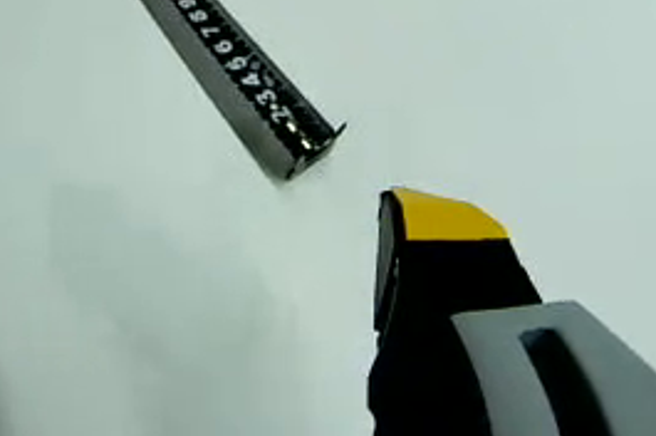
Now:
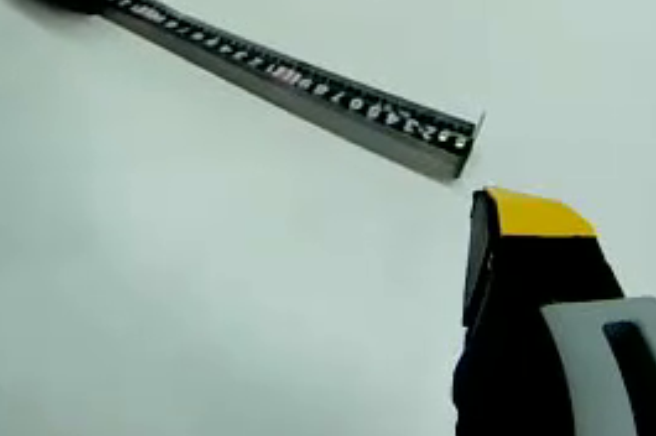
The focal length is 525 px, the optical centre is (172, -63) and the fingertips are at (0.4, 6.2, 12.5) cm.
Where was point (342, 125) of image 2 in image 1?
[201, 63]
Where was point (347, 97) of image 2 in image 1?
[219, 36]
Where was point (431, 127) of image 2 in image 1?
[287, 110]
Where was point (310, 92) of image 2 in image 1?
[186, 15]
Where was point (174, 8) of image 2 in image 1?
out of view
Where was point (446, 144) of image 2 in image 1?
[291, 136]
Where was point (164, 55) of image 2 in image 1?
out of view
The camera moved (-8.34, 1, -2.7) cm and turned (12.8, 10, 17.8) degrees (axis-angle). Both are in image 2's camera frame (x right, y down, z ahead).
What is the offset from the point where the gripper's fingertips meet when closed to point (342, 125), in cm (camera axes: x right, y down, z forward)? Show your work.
Match in image 1: (201, 63)
Lens distortion: too large to triangulate
Depth ≈ 23.1 cm
Right of the camera ≈ 8.2 cm
Down from the camera ≈ 9.0 cm
From the fingertips = (right, down, depth) − fingertips = (8.2, 9.0, 23.1) − (0.4, 6.2, 12.5) = (7.8, 2.8, 10.6) cm
Between the fingers? no
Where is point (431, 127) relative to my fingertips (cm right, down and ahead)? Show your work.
Match in image 1: (287, 110)
Lens distortion: too large to triangulate
Depth ≈ 21.2 cm
Right of the camera ≈ 12.1 cm
Down from the camera ≈ 8.9 cm
From the fingertips = (right, down, depth) − fingertips = (12.1, 8.9, 21.2) − (0.4, 6.2, 12.5) = (11.7, 2.7, 8.7) cm
Between the fingers? no
